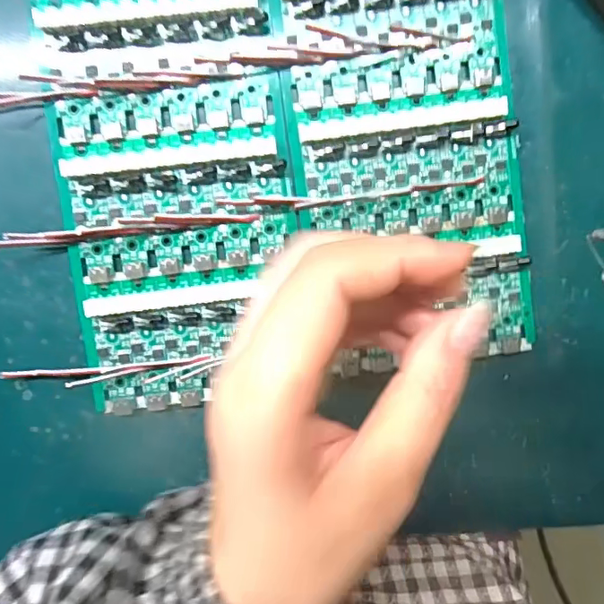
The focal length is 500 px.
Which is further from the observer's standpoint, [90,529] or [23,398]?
[23,398]

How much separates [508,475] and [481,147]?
0.165m

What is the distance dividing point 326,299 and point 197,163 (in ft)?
0.421

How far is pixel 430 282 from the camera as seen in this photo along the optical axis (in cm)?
14.3

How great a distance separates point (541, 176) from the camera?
0.782 ft

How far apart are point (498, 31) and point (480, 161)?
5.9 centimetres

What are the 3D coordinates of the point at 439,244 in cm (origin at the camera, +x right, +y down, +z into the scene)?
(3.9, -1.6, 13.9)

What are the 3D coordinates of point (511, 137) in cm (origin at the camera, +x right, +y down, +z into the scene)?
(9.9, -7.8, 23.2)

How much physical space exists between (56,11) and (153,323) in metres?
0.140

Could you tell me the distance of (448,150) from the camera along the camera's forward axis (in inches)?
9.17

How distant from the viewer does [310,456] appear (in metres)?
0.138

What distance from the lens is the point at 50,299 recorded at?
0.244 metres

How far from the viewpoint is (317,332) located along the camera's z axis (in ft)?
0.431

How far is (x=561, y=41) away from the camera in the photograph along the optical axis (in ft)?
0.757

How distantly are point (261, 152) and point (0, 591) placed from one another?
8.51 inches

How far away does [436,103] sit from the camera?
0.752 feet

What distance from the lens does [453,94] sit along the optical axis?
0.230m

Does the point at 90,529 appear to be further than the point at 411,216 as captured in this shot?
No

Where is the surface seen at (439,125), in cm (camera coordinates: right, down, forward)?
(6.4, -8.1, 22.8)

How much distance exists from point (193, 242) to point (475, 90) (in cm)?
14.9
